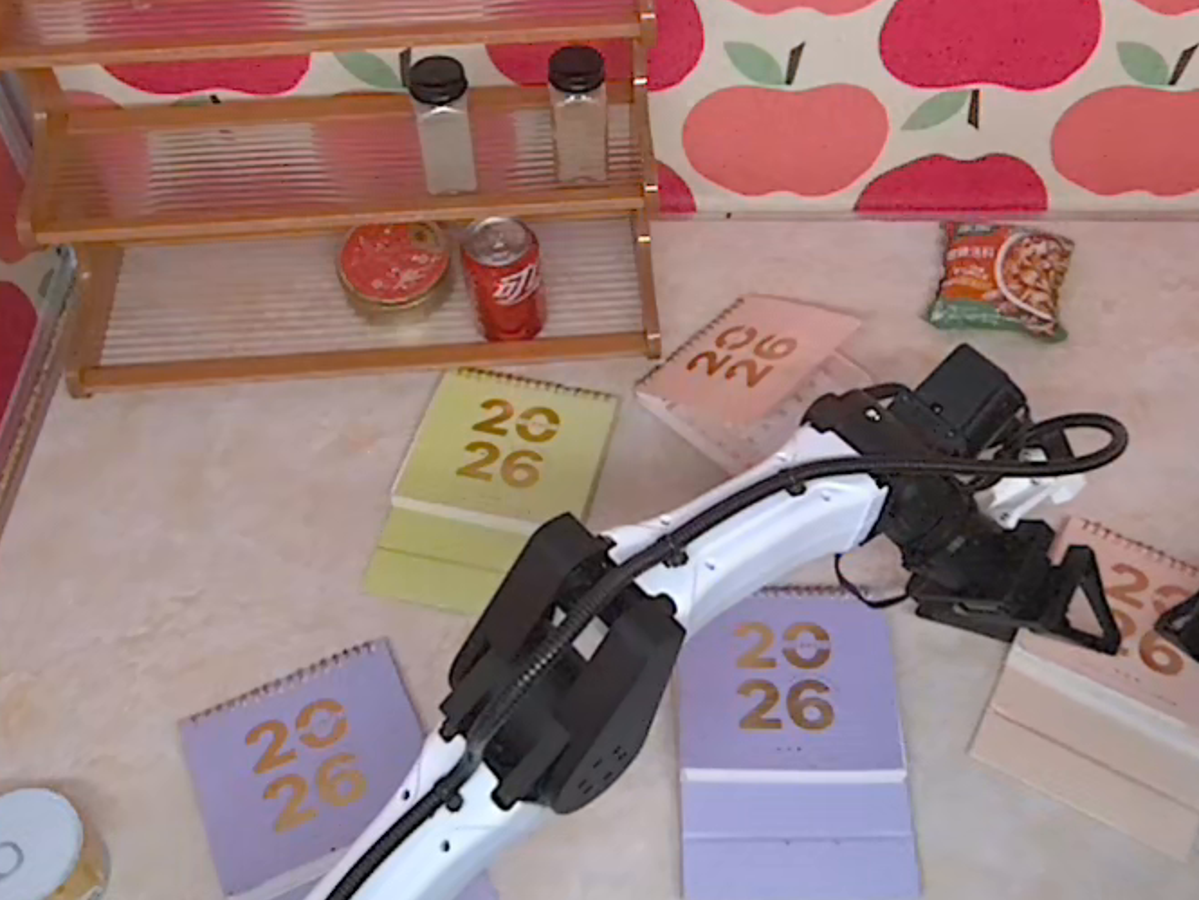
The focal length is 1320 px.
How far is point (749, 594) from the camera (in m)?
0.707
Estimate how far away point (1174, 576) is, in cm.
98.1
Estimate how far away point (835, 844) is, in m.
0.852
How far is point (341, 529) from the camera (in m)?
1.027
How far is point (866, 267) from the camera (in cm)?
119.8
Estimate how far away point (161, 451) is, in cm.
107.6
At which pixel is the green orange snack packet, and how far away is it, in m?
(985, 276), 1.159 m
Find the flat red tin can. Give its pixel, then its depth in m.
(392, 269), 1.128 m
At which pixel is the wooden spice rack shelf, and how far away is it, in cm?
(404, 161), 100.7 cm
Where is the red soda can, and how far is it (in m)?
(502, 249), 1.047 m
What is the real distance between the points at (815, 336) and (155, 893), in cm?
62.2
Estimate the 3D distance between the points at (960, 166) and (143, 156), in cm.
75.0
